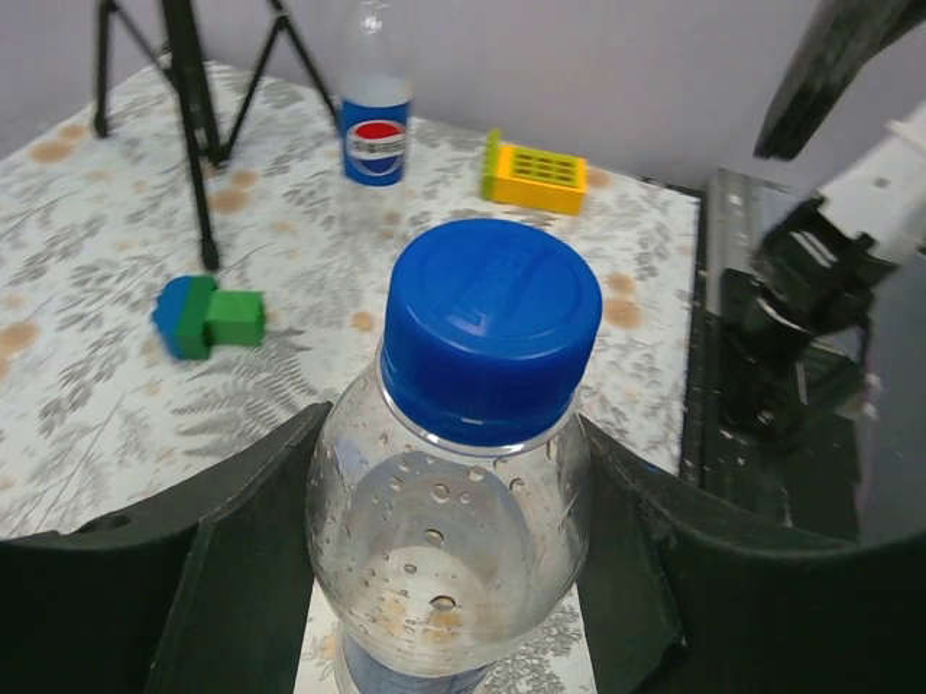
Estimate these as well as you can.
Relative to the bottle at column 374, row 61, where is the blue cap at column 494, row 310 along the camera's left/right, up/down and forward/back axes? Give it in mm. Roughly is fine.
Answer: Right: 64 mm, then down: 215 mm, then back: 354 mm.
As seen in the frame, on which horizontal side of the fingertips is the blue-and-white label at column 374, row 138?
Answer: Left.
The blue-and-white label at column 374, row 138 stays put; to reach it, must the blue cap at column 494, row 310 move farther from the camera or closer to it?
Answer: Farther.
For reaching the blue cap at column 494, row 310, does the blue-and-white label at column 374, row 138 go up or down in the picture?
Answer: Down.
